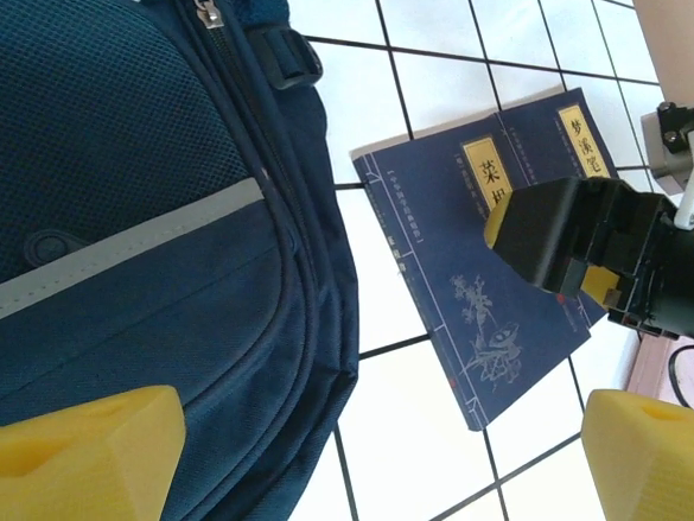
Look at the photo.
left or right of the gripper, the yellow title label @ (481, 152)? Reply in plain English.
From the hand's current position, the yellow title label @ (481, 152) is to the right.
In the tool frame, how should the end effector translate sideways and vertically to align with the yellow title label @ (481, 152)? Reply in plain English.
To center the yellow title label @ (481, 152) on the tool axis, the gripper moves 7.5 cm to the right and 2.6 cm down.
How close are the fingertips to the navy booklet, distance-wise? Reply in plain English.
The separation between the fingertips and the navy booklet measures 24.1 cm.
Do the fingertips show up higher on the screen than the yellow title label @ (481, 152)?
Nope.
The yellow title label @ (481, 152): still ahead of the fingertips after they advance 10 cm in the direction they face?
yep
